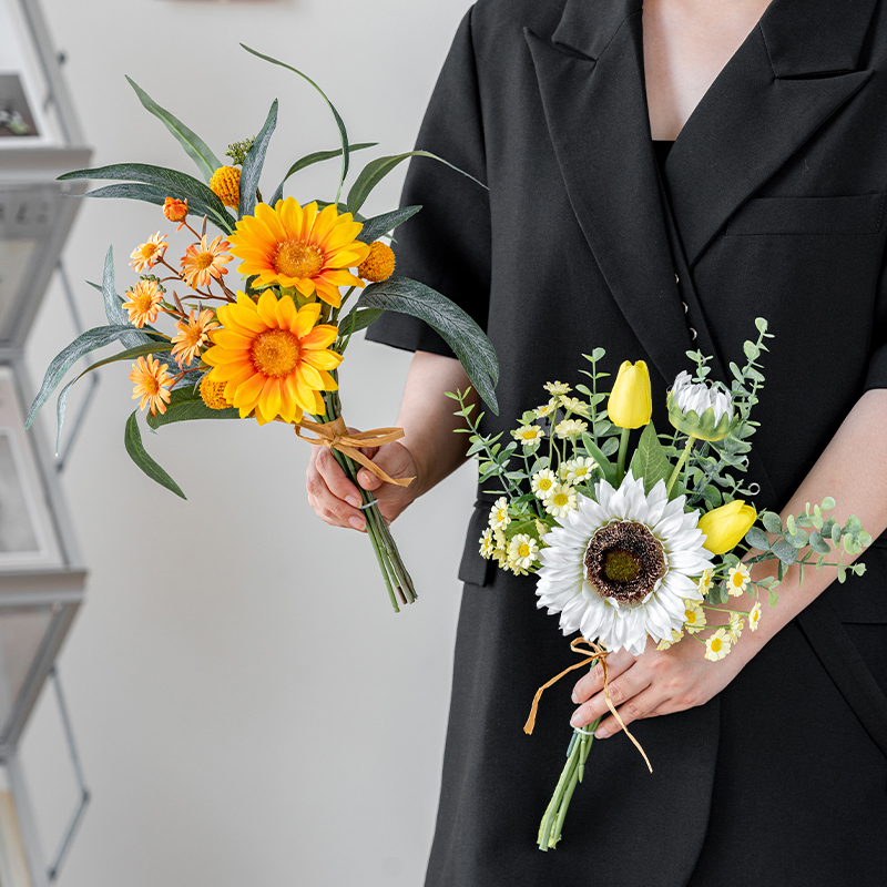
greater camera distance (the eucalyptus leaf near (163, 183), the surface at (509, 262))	The surface at (509, 262)
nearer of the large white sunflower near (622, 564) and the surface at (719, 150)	The large white sunflower near (622, 564)
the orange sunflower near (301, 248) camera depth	1.02 m
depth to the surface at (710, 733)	1.26 m
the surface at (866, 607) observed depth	1.26 m
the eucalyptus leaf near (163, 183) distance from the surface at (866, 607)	0.72 m
